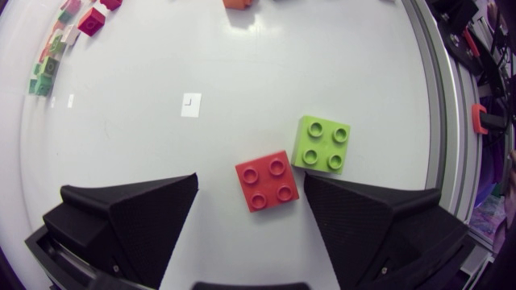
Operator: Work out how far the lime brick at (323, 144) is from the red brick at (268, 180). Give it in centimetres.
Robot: Around 3.9 cm, point to point.
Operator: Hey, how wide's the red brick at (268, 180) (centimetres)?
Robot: That'd be about 3.1 cm.
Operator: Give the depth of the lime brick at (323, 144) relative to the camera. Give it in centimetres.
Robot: I'd say 10.2 cm.
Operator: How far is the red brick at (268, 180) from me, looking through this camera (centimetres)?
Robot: 10.4 cm or so.
